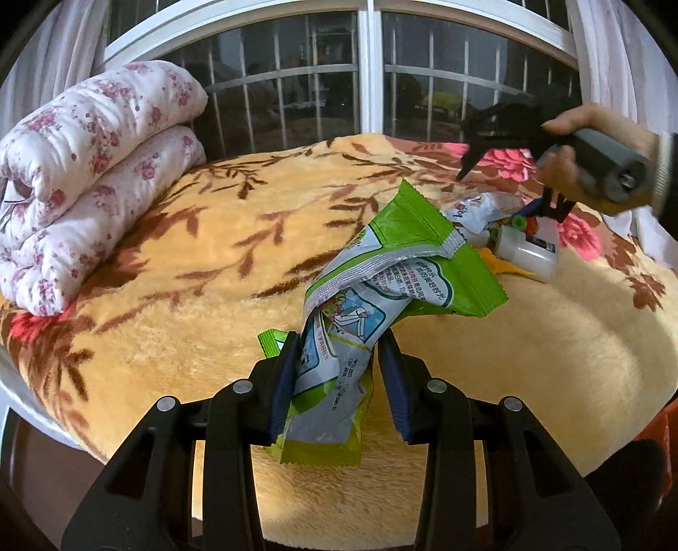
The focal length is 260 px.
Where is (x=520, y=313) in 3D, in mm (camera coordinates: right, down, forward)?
(158, 33, 189)

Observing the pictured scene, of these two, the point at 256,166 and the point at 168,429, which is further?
the point at 256,166

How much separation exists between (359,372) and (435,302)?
0.040 m

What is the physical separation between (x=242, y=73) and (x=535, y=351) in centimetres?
88.7

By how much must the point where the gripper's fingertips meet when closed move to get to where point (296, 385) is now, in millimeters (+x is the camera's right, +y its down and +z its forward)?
(-17, 9, -34)

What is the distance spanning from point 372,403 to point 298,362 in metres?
0.062

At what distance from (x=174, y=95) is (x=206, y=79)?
12.04 inches

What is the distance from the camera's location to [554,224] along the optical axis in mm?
249

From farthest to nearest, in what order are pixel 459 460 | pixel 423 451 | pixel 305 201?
pixel 305 201, pixel 423 451, pixel 459 460

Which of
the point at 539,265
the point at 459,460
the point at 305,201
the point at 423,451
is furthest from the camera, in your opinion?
the point at 305,201

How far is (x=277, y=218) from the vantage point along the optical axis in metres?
0.322

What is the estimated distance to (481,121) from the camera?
0.653ft

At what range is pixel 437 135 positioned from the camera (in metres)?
0.676

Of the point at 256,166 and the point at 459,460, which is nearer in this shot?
the point at 459,460

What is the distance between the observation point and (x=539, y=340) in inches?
6.21

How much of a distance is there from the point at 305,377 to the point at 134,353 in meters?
0.155

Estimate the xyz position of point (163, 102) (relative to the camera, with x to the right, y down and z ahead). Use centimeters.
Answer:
(-35.3, -34.5, 34.2)

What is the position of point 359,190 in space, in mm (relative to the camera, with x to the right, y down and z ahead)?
(28, -131, 385)

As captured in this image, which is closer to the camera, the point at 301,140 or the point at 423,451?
the point at 423,451

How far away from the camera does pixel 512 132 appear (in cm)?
18.2

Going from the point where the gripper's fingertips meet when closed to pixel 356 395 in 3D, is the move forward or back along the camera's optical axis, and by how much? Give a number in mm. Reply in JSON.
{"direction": "back", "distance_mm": 30}

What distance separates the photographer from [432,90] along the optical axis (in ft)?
1.910

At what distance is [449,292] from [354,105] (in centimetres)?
73.5

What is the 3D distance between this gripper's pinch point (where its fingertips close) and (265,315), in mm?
89

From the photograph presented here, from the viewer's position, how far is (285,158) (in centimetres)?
52.5

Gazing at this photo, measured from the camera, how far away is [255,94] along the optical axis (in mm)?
610

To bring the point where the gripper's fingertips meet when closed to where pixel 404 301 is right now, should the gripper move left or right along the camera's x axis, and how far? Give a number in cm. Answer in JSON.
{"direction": "right", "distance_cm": 2.5}
